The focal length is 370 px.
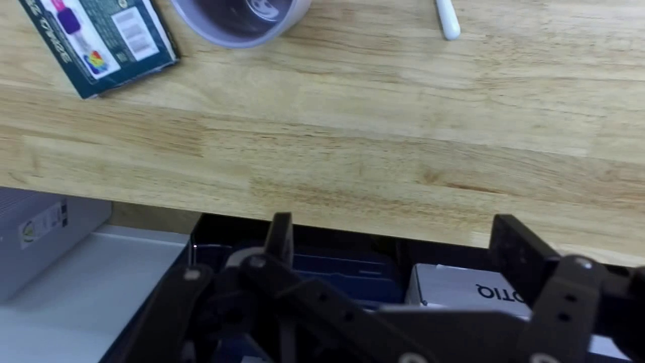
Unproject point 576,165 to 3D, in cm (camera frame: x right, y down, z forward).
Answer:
(25.8, -1.8, 37.9)

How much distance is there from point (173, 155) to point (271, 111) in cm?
12.6

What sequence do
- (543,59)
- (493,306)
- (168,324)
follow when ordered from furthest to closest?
(493,306) → (543,59) → (168,324)

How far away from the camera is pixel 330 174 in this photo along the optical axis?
0.41 meters

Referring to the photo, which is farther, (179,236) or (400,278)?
(179,236)

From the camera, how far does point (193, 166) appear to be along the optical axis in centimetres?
41.7

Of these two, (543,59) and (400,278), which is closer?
(543,59)

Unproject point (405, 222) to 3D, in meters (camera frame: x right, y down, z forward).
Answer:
(0.093, 0.044, 0.424)

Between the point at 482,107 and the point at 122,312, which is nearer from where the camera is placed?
the point at 482,107

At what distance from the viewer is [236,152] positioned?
0.41 m

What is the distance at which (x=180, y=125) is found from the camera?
15.64 inches

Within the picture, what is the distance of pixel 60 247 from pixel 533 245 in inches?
49.75

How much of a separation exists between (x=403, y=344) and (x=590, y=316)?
0.155 feet

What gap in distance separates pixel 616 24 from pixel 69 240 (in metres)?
1.31

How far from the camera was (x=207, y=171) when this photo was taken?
418 mm

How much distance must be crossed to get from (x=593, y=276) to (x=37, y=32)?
0.48m

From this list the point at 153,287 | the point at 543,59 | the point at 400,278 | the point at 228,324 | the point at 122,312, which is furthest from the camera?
the point at 153,287

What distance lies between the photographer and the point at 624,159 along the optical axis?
372 millimetres

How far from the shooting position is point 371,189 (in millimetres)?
410

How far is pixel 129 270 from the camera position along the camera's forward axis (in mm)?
1158

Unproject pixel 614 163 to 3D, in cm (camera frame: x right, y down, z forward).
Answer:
(29.3, -2.0, 37.5)

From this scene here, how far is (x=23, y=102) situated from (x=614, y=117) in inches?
23.96

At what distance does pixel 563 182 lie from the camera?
15.28 inches
